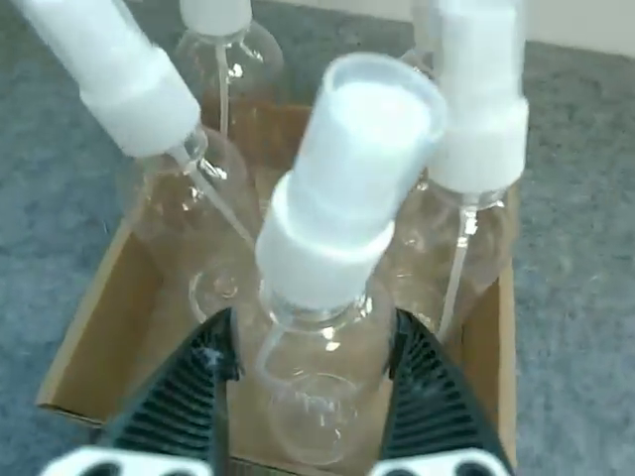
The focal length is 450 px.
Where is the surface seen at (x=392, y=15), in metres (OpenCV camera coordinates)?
(0.044, -0.155, 0.312)

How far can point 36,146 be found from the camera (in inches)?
9.87

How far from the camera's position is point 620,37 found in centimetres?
29.0

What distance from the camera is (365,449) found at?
6.36 inches

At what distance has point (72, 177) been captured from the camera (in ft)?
0.789

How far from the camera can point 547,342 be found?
198mm

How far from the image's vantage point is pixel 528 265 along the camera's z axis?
0.217 m

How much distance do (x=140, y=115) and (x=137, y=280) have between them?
10.1cm

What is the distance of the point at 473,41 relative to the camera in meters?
0.088

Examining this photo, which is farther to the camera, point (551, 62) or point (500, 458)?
point (551, 62)

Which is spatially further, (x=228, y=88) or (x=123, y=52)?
(x=228, y=88)

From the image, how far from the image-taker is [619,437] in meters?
0.177

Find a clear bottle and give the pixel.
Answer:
(322,327)

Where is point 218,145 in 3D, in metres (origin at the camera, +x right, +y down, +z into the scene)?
(-0.032, -0.027, 0.129)

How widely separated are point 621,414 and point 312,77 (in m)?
0.237

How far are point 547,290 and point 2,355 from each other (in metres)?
0.245

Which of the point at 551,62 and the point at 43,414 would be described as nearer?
the point at 43,414
